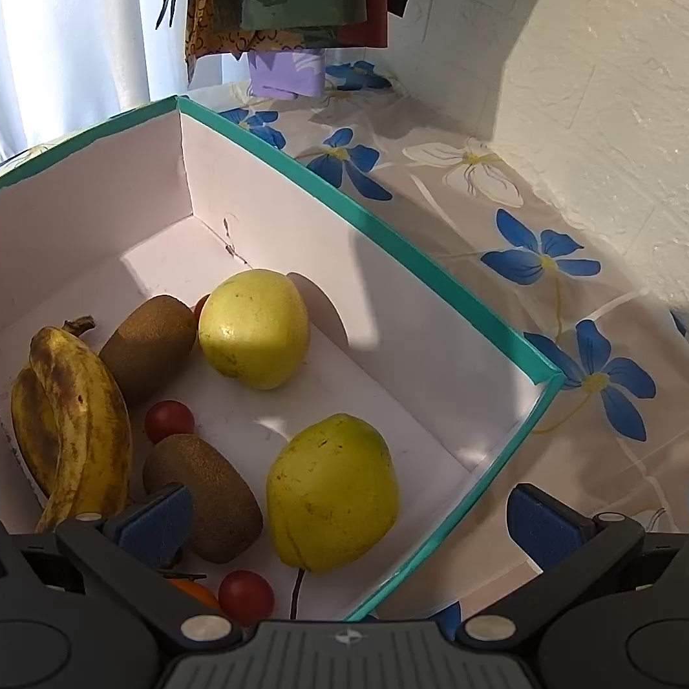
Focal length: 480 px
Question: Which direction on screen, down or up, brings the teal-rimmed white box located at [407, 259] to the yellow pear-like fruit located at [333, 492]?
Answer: down

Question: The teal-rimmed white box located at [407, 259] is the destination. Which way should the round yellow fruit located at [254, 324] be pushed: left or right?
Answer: right

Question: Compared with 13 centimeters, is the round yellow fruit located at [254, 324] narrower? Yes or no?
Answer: Yes

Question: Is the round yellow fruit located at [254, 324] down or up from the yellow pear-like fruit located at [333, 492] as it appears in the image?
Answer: up

